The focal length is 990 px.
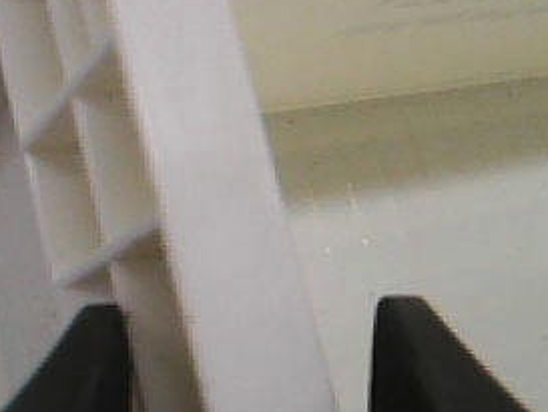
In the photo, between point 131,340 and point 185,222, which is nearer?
point 185,222

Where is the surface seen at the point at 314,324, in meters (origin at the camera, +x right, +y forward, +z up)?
(0.004, 0.100, -0.012)

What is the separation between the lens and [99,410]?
9.8 cm

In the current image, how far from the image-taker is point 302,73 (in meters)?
0.33

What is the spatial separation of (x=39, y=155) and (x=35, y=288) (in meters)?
0.06

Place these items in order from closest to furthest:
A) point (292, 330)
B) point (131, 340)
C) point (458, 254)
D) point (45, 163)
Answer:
point (292, 330), point (131, 340), point (45, 163), point (458, 254)

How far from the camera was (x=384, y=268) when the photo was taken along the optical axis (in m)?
0.36

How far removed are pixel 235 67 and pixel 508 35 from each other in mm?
269

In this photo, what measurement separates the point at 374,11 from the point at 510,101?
13.1cm

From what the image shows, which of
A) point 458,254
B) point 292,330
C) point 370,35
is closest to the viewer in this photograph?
point 292,330

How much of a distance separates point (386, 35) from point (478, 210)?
0.10 metres

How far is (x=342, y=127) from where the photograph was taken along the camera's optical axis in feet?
1.21

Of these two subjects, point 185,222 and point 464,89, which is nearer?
point 185,222

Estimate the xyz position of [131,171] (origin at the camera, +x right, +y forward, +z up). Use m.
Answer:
(-0.018, 0.121, 0.004)

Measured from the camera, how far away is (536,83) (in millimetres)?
421

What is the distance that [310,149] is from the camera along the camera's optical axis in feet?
1.17

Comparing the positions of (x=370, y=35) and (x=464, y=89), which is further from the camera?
(x=464, y=89)

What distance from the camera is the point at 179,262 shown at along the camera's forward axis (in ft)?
0.32

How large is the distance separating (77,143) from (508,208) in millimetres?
282

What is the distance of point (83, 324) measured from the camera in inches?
4.53

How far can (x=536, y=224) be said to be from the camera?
39.9 centimetres

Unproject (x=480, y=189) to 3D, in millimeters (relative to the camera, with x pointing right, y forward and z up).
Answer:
(79, 390, 6)

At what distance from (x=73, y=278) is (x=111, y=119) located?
0.085 ft
